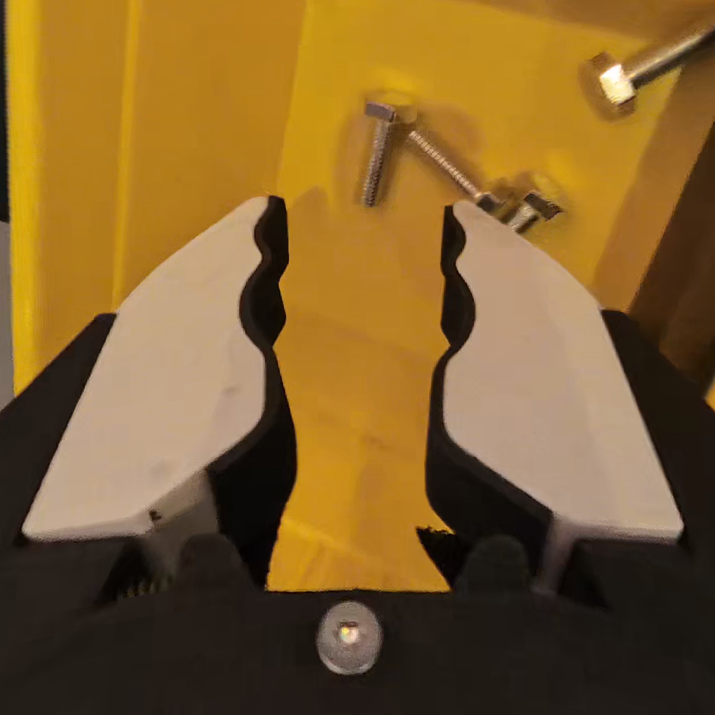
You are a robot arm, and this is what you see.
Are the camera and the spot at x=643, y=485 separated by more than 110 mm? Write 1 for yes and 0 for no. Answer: 0
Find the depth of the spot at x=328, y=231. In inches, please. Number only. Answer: 8.1
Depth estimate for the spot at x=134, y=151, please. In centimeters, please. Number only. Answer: 13.3
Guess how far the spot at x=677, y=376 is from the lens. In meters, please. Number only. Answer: 0.082
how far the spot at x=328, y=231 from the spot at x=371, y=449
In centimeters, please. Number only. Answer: 9.0
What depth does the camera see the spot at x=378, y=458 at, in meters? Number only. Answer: 0.236
